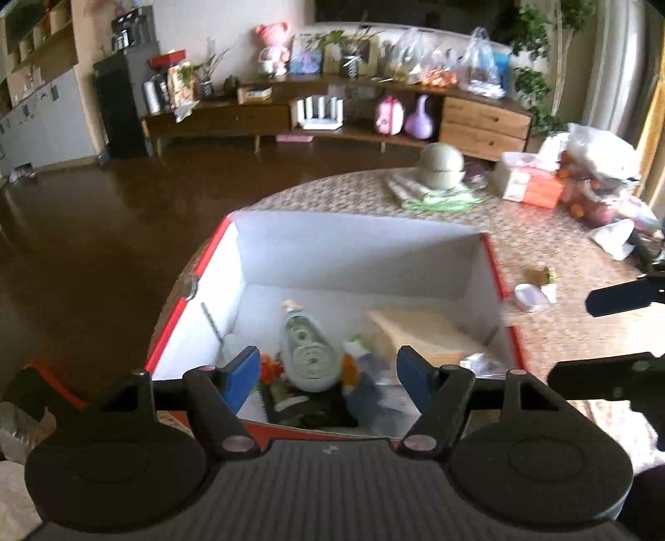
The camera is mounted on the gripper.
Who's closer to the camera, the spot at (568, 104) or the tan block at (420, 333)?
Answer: tan block at (420, 333)
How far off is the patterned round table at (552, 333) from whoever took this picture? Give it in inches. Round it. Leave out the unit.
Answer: 13
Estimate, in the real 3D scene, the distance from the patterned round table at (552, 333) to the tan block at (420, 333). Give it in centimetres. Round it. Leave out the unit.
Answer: 24
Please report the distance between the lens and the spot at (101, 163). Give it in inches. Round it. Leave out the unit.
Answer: 82
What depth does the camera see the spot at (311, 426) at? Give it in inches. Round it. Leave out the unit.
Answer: 9
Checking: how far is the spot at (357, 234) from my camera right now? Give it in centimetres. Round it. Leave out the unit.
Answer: 32
